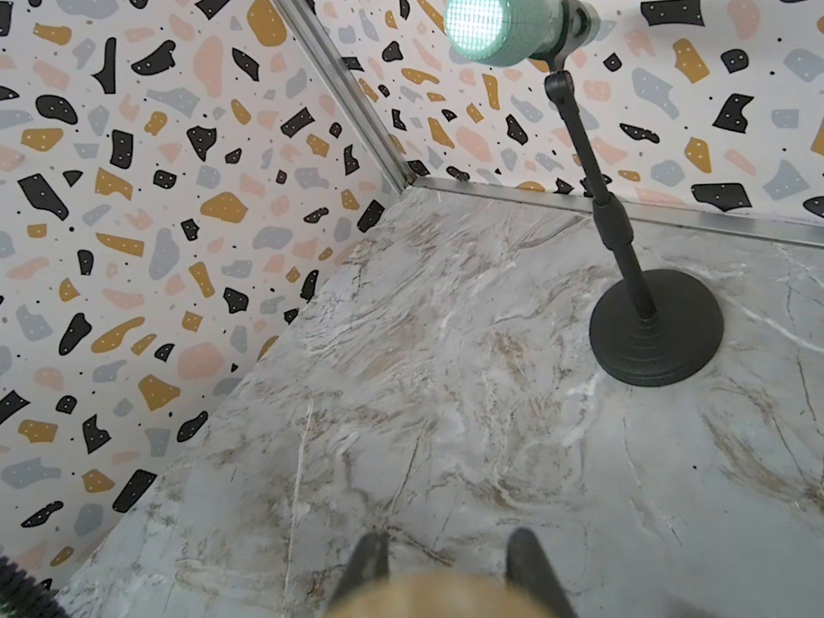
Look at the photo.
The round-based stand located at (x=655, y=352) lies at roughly nineteen inches from the camera.
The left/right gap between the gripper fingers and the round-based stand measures seven inches to the right.
